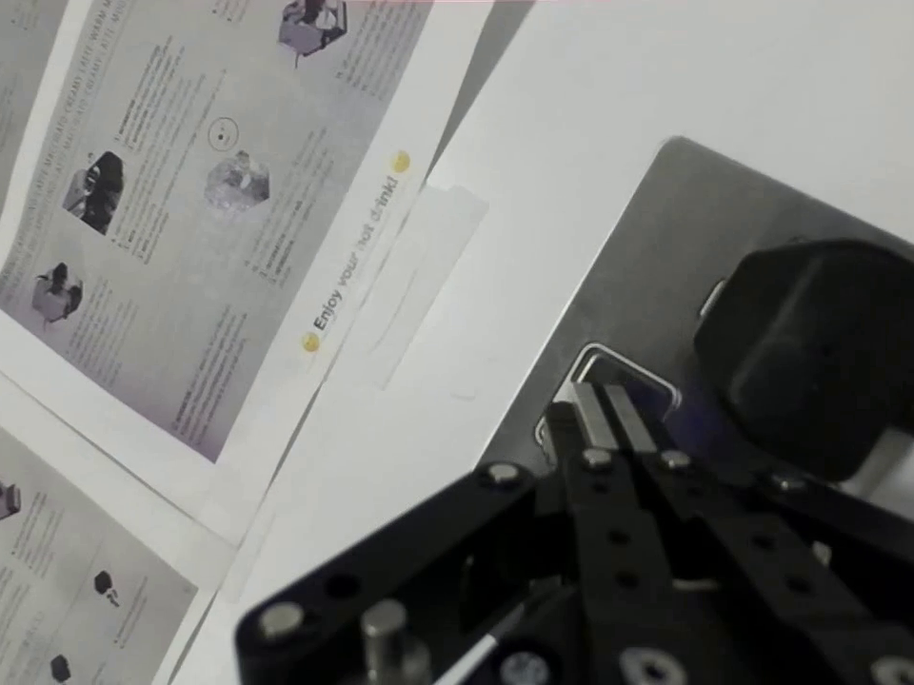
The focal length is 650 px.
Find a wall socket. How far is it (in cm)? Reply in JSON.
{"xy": [706, 205], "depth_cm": 16.9}
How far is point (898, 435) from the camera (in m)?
0.157
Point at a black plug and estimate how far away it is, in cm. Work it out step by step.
Position in the image: (829, 352)
Edge pixels: (753, 442), (881, 246)
Apparent size = sqrt((881 - 753)^2 + (442 - 246)^2) = 234 px
Actual size: about 4.8 cm
Depth = focal length * actual size / apparent size = 650 * 4.8 / 234 = 13.3 cm
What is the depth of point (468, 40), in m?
0.187
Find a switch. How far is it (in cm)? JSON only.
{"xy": [645, 382], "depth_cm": 17.6}
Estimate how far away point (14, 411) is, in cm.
24.9
